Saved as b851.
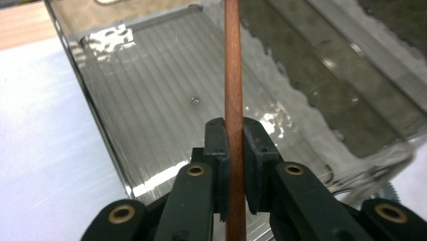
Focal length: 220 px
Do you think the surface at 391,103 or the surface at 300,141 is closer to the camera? surface at 391,103
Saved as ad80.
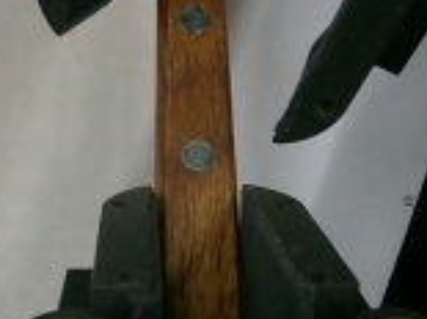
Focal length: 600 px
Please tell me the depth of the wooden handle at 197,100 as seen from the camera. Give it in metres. 0.092
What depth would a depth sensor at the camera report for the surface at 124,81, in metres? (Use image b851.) 0.216
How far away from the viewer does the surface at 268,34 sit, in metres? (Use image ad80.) 0.179
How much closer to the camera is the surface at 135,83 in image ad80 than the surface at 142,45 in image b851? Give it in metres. 0.067
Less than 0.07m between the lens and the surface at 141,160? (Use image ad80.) nope
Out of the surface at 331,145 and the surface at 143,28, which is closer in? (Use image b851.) surface at 331,145
